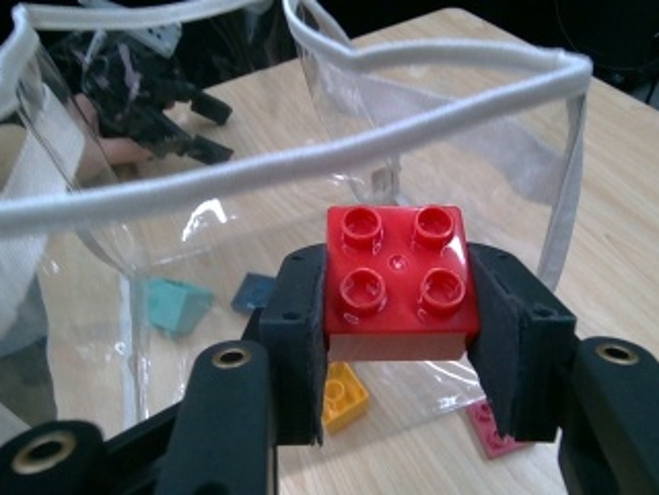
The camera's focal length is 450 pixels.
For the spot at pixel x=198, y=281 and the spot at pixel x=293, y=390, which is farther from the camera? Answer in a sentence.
Between the spot at pixel x=198, y=281 and the spot at pixel x=293, y=390, the one lying at greater depth is the spot at pixel x=198, y=281.

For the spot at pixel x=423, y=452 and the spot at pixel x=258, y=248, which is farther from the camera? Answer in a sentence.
Between the spot at pixel x=423, y=452 and the spot at pixel x=258, y=248, the one lying at greater depth is the spot at pixel x=258, y=248.

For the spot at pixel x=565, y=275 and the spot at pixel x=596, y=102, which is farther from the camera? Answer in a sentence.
Between the spot at pixel x=565, y=275 and the spot at pixel x=596, y=102, the one lying at greater depth is the spot at pixel x=596, y=102.

